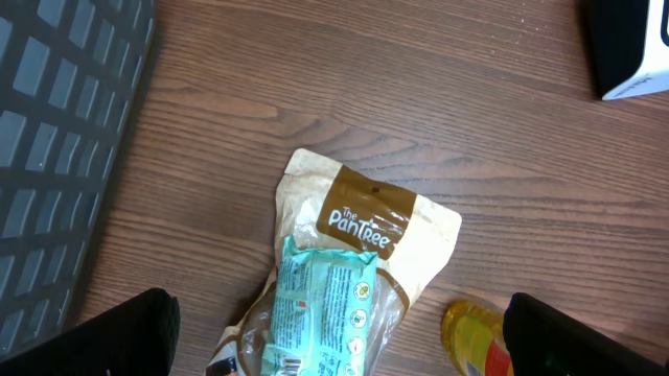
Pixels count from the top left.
If a divider is placed between the teal packet near (321, 320) and the yellow bottle near (473, 337), on which side of it in the image does the teal packet near (321, 320) end up, left or right?
A. right
B. left
Answer:
B
If the wrist rolled 180 degrees so the camera is upside down, would the teal packet near (321, 320) show up to the right or left of the yellow bottle near (473, 337)?
A. left
B. right
Answer:
B
